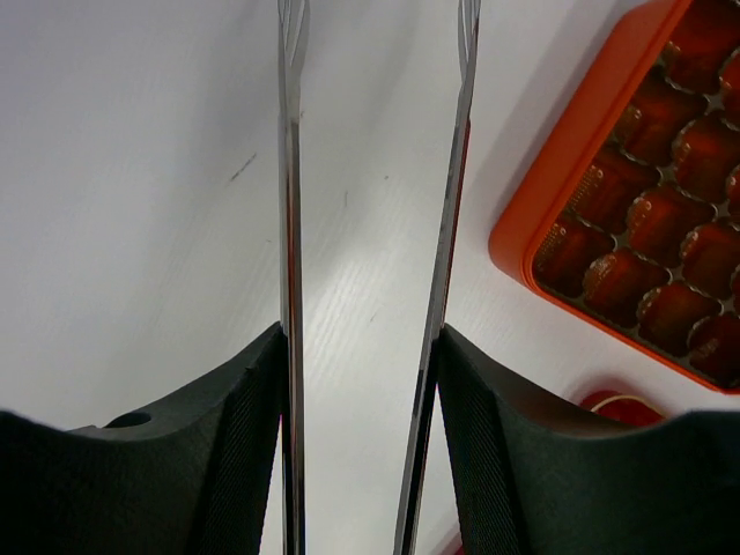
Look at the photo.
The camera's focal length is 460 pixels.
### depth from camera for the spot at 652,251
26.4 cm

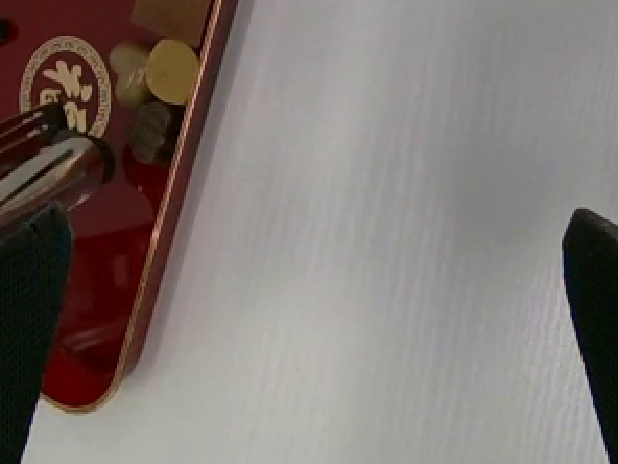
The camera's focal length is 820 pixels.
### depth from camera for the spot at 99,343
36.4 cm

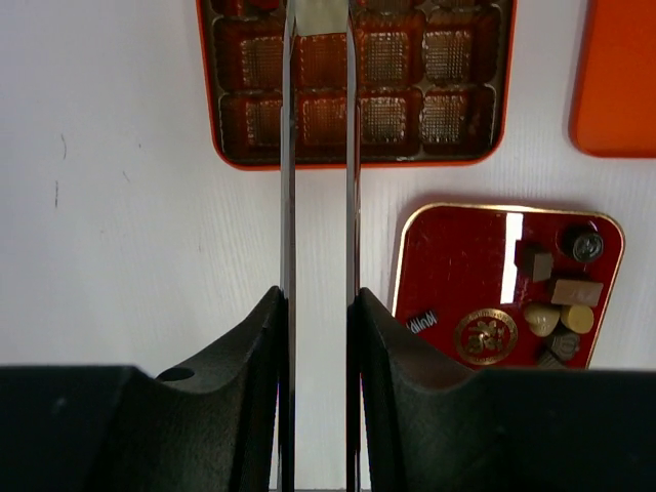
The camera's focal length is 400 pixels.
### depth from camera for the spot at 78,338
38.0 cm

